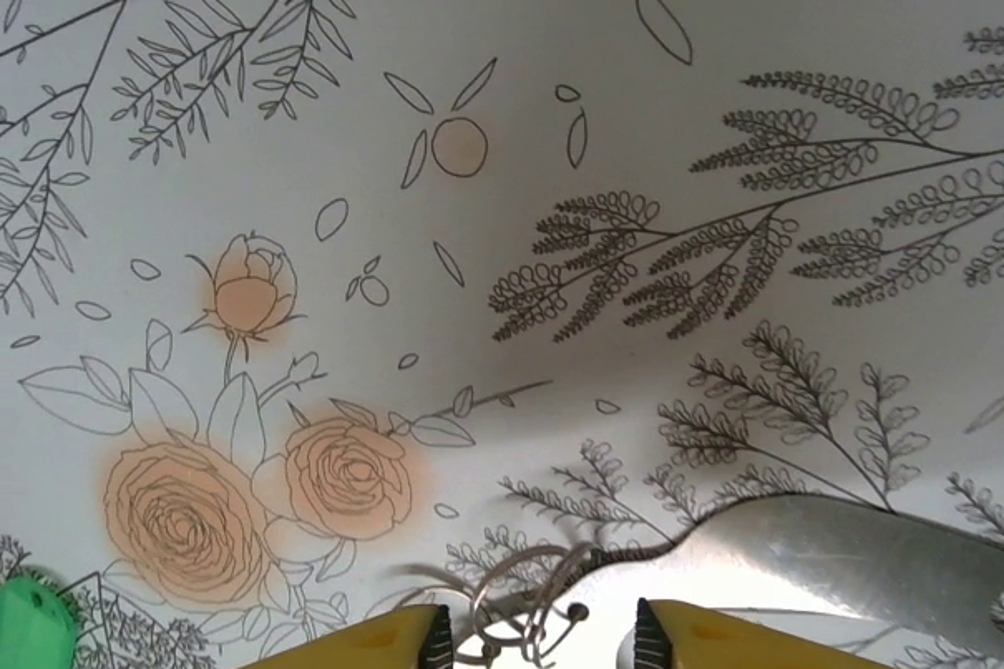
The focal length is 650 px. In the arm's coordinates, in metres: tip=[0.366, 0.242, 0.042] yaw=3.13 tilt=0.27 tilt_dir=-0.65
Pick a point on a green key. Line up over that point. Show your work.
Green key: pixel (38, 629)
Where the gripper would land: (574, 534)
Error right in the image ~ -0.124 m
Error up in the image ~ -0.033 m
Image right, in the arm's axes = (cos(yaw), sin(yaw)) = (cos(3.13), sin(3.13)) = (-1.000, 0.012)
Image up, in the arm's axes = (-sin(yaw), cos(yaw)) = (-0.012, -1.000)
Move = error right * image right + error up * image up = -0.124 * (-1.000, 0.012) + (-0.033) * (-0.012, -1.000) = (0.124, 0.032) m
New position = tip + move = (0.366, 0.242) + (0.124, 0.032) = (0.490, 0.274) m
Length of the move = sqrt(0.124**2 + 0.032**2) = 0.128 m
Lined up before moving (within 0.02 m)? 0.128 >= 0.02, so no
